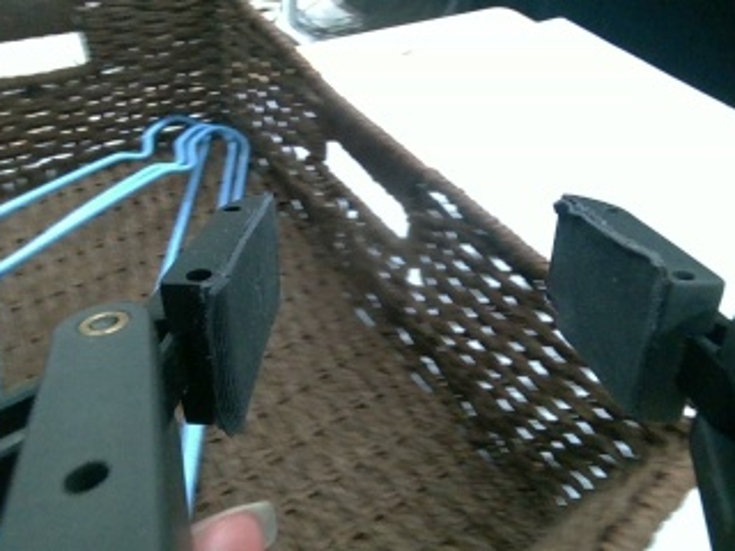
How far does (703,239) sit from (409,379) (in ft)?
0.951

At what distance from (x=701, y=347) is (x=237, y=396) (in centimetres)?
7.6

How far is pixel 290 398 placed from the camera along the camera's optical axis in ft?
0.848

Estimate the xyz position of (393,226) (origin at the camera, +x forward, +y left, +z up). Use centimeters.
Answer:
(25.9, -1.4, 2.6)

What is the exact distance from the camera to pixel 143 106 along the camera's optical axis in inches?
14.17

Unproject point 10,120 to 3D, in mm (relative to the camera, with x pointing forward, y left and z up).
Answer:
(316, 224, 98)

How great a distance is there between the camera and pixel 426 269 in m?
0.244

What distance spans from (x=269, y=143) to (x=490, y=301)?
0.199m

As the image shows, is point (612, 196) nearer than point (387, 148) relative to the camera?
No

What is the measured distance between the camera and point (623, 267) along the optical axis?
0.087 metres

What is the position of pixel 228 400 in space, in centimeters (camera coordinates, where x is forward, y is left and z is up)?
(8.4, 2.3, -2.1)

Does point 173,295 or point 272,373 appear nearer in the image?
point 173,295

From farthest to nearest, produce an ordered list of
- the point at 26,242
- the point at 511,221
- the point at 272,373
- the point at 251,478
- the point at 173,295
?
the point at 511,221, the point at 26,242, the point at 272,373, the point at 251,478, the point at 173,295

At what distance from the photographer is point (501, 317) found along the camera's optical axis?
21.1cm

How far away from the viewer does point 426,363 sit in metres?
0.275

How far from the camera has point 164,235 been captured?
0.323m

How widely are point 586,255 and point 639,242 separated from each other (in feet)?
0.041

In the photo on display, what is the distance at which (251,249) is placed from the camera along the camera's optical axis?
0.308 ft

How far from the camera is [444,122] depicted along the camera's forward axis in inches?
18.21

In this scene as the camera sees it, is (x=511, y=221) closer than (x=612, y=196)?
Yes

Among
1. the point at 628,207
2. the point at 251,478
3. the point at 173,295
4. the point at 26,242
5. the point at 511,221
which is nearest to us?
the point at 173,295

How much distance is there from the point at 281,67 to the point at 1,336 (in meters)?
0.212

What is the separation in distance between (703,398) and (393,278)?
193 mm
